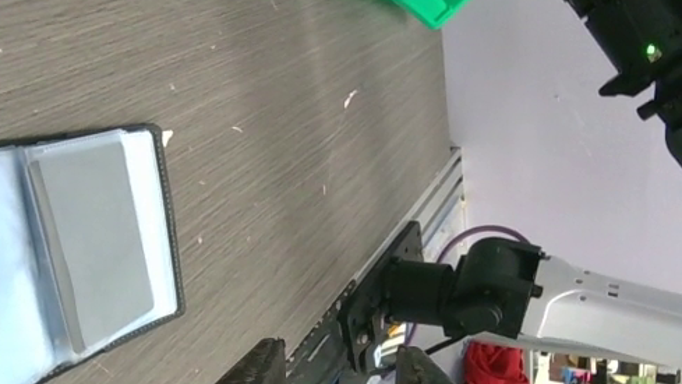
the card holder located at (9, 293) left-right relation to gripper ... left
